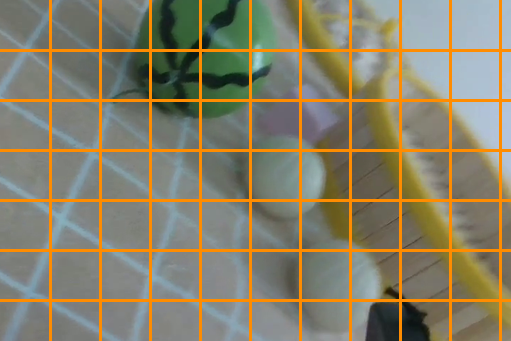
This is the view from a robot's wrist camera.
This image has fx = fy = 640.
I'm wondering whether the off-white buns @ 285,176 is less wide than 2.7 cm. nope
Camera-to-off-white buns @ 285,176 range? 36 cm
